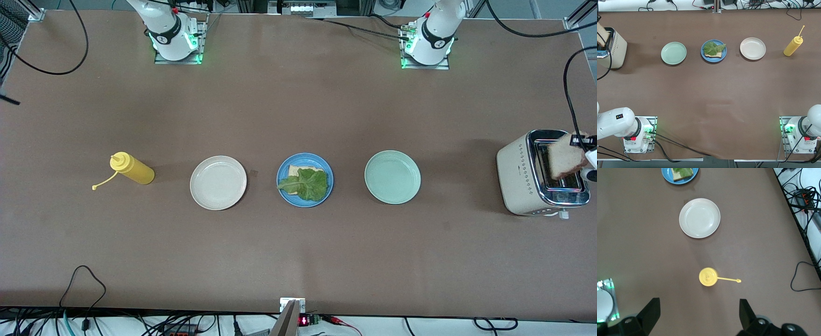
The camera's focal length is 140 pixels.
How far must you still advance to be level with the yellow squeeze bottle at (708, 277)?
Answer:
11.0 inches
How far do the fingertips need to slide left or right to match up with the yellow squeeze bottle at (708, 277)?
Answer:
right: 0.3 inches
